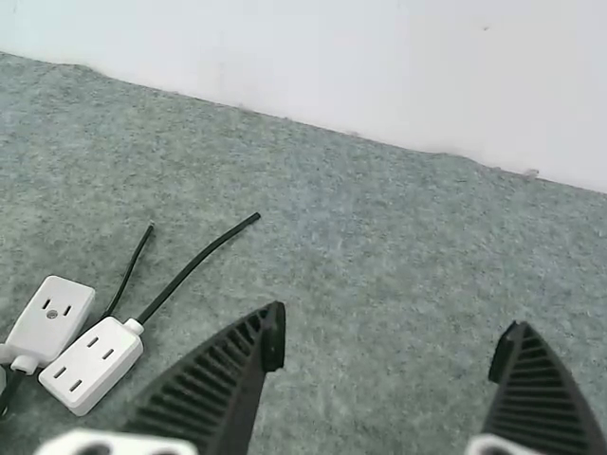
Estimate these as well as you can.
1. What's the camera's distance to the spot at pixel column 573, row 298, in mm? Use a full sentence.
From where the picture was taken, the spot at pixel column 573, row 298 is about 353mm away.
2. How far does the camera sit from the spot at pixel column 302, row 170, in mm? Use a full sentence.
The camera is separated from the spot at pixel column 302, row 170 by 416mm.
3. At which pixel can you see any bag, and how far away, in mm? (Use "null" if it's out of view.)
null
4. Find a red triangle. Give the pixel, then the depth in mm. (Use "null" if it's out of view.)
null
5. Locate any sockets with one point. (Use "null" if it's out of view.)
column 52, row 314
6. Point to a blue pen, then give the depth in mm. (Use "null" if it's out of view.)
null
